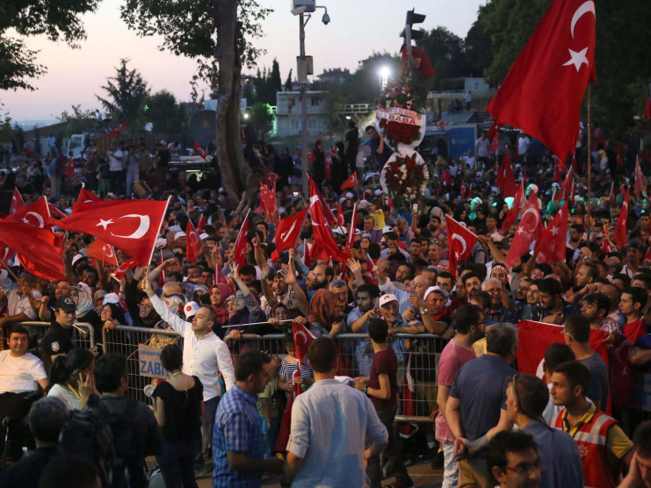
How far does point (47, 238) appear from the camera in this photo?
966 centimetres

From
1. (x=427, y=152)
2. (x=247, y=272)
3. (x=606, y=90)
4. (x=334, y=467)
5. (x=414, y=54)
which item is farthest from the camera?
(x=427, y=152)

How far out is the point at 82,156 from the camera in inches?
1403

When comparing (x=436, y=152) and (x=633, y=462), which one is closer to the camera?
(x=633, y=462)

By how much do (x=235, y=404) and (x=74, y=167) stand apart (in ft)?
87.0

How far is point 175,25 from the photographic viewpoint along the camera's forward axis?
77.5 ft

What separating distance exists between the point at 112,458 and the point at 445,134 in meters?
48.9

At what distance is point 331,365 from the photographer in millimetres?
5418

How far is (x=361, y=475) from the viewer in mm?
5344

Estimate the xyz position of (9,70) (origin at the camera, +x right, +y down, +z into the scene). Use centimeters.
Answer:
(-747, -410, 2183)

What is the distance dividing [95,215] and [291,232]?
10.9 ft

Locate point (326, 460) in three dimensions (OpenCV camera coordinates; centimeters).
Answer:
(0, 123, 524)

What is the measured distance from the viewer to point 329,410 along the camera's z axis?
5266 millimetres

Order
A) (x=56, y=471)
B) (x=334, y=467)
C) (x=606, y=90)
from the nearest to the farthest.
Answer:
(x=56, y=471), (x=334, y=467), (x=606, y=90)

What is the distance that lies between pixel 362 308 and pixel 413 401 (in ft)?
3.54

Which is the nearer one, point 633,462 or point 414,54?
point 633,462

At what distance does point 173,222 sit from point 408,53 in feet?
18.9

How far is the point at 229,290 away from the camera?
10.6m

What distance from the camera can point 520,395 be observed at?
488 centimetres

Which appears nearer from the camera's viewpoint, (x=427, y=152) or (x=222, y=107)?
(x=222, y=107)

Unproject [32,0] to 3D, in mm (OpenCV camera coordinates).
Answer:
(-7013, -5844, 22155)

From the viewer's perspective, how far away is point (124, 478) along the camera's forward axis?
6.02 metres

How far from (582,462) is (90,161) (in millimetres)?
26262
